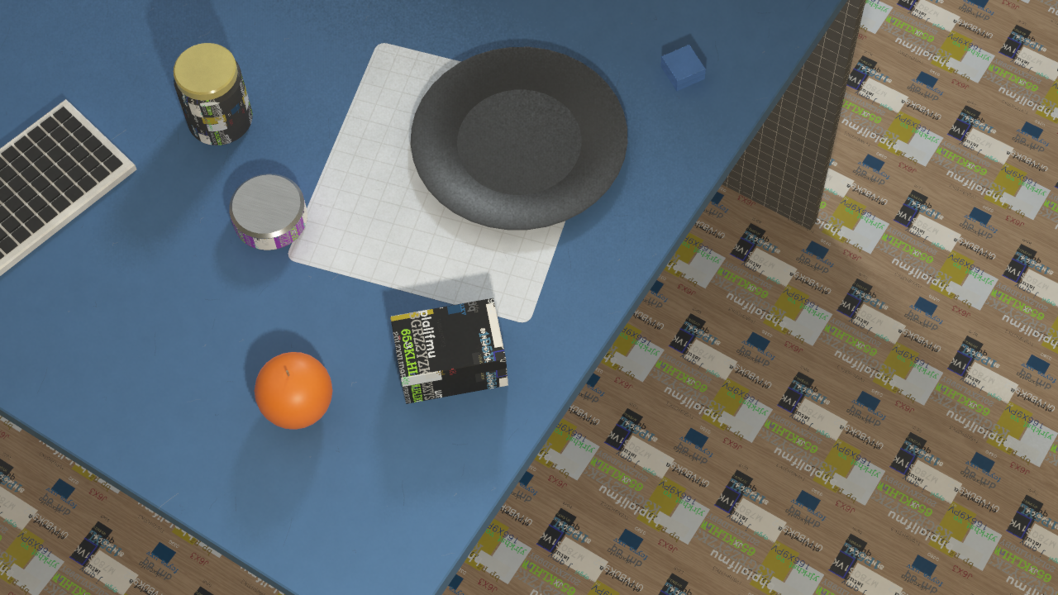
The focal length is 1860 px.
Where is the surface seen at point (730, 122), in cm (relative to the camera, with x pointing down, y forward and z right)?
(-20.4, 217.2, 23.5)

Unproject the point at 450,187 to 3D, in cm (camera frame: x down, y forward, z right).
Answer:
(-12.6, 212.6, -9.0)

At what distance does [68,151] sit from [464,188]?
46.4cm

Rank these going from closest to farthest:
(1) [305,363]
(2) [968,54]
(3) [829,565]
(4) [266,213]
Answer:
1. (1) [305,363]
2. (4) [266,213]
3. (3) [829,565]
4. (2) [968,54]

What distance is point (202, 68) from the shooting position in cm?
209.6

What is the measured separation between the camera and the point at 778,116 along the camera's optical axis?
261.0 cm

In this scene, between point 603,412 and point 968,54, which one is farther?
point 968,54

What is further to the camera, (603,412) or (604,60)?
(603,412)

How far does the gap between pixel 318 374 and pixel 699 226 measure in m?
1.00

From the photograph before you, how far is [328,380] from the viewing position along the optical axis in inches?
77.73

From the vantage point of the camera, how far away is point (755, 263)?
2.78 meters

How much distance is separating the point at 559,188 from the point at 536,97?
0.426ft

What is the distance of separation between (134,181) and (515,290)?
46.6cm

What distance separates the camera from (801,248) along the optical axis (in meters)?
2.79

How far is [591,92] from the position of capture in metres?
2.18

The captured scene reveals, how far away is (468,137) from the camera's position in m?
2.17

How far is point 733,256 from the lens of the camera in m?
2.79
